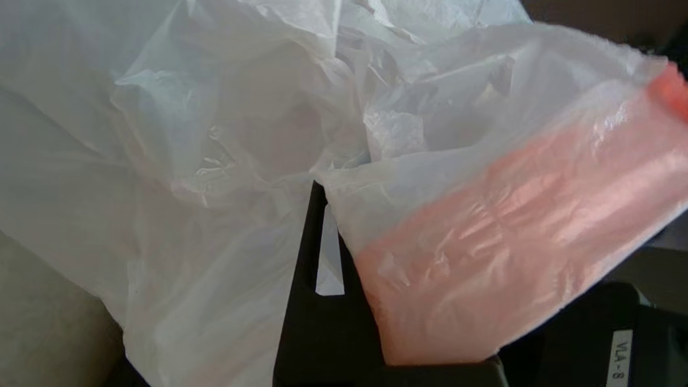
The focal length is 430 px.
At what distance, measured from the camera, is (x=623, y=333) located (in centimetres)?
23.6

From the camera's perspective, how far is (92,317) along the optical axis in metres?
0.57

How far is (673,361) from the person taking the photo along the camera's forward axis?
220mm

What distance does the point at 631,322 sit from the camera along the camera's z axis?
23.9 centimetres

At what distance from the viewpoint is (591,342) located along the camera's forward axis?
236 mm
